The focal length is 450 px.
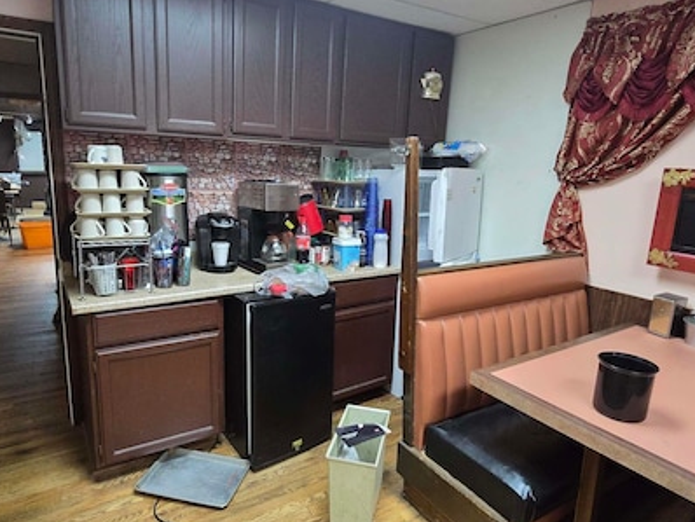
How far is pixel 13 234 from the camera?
7.95 m

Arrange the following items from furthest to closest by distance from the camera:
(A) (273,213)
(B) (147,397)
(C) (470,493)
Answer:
1. (A) (273,213)
2. (B) (147,397)
3. (C) (470,493)

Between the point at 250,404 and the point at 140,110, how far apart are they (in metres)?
1.47

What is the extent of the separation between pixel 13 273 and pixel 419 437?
5673 mm

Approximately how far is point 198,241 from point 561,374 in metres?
1.79

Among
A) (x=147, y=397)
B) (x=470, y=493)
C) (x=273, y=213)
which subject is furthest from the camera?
(x=273, y=213)

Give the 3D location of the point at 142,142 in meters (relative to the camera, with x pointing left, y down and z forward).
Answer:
(1.14, -0.66, 2.47)

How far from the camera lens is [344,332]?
101 inches

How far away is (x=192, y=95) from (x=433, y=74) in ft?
5.26

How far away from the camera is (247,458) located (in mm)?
2179

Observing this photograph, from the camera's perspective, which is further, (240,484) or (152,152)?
(152,152)

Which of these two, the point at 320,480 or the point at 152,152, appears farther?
the point at 152,152

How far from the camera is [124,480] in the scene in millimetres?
2059

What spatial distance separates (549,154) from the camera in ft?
8.64

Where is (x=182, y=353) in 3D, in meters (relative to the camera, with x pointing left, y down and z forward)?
(0.76, 0.42, 2.06)

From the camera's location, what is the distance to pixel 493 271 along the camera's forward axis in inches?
83.1

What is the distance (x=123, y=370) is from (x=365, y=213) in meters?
1.55

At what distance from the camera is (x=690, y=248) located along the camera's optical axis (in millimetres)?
2100

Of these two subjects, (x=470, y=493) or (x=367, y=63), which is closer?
(x=470, y=493)

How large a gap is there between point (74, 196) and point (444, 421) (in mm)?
2114

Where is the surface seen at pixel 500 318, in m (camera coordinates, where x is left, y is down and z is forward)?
(-0.69, 0.26, 2.09)

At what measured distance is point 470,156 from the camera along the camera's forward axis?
2.96 m

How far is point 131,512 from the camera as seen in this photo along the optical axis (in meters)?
1.89
